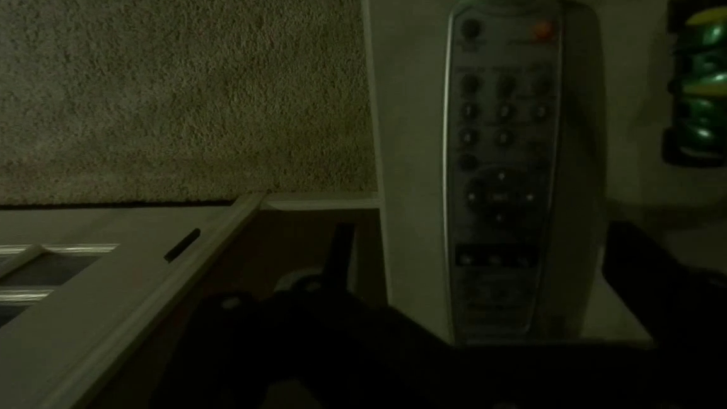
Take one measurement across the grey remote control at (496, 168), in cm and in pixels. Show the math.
True size ~ 4.5 cm
Endpoints: (444, 166), (554, 171)
Size in the image = sqrt((554 - 444)**2 + (171 - 166)**2) = 110 px
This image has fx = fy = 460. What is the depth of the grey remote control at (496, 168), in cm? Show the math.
Depth = focal length * true size / size in the image = 460 * 4.5 / 110 = 18.8 cm
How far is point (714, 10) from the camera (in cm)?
15.8
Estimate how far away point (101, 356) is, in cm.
49.5
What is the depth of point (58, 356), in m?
0.50
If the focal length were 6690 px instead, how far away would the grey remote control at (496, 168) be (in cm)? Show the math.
Depth = focal length * true size / size in the image = 6690 * 4.5 / 110 = 273.7 cm
